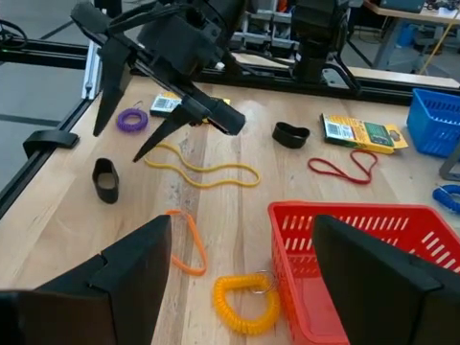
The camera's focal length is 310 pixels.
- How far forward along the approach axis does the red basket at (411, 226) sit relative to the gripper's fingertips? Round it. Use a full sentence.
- Looking down the gripper's axis, the fingertips are behind the red basket at (411, 226) by 6 in.
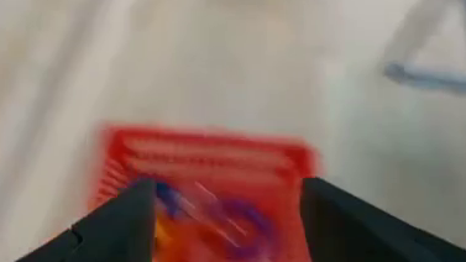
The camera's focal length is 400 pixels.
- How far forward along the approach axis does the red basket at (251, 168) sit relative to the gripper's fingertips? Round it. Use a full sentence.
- Looking down the gripper's axis, the fingertips are behind the red basket at (251, 168) by 7 in.
